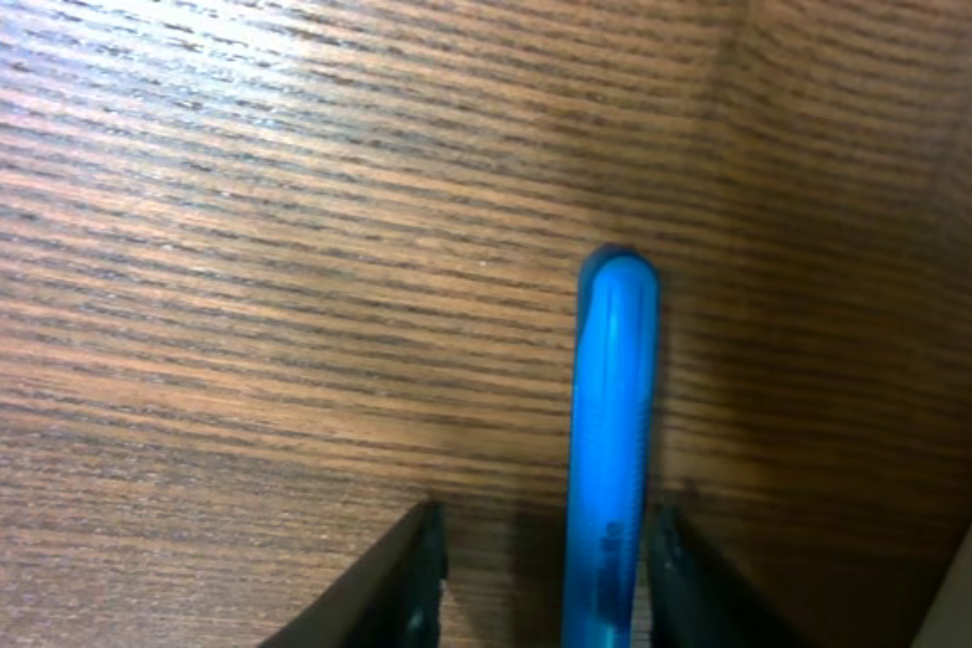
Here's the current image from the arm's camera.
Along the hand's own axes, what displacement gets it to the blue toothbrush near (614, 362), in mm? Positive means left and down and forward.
[-9, -31, 1]

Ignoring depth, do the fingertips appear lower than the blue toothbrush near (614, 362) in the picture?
yes

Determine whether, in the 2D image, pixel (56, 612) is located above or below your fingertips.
below

